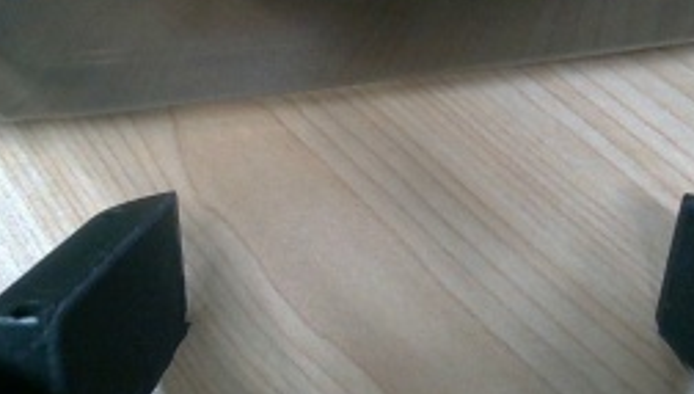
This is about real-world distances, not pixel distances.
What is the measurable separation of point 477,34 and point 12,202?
0.093 m

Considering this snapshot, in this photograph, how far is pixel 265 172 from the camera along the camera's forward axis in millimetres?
115

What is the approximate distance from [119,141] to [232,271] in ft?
0.122

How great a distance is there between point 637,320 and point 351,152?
59 mm

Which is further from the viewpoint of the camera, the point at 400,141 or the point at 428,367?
the point at 400,141

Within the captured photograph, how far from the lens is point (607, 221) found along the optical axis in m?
0.108

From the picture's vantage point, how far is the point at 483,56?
0.392 ft

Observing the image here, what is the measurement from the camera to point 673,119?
11.7cm

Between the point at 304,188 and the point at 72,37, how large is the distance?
0.047 m

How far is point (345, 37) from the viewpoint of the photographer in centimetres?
10.9

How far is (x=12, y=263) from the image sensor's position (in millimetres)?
108

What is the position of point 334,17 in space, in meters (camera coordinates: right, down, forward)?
(-0.002, -0.031, 0.103)

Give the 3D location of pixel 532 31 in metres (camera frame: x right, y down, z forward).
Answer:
(0.036, -0.032, 0.114)

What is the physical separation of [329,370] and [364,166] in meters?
0.039

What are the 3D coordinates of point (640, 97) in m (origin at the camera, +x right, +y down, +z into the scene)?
(0.060, -0.020, 0.120)

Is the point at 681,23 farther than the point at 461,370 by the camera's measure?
Yes

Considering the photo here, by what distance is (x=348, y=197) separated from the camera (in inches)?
4.41

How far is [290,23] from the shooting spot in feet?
0.339

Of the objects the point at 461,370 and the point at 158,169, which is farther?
the point at 158,169

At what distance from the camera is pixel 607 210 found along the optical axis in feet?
0.357
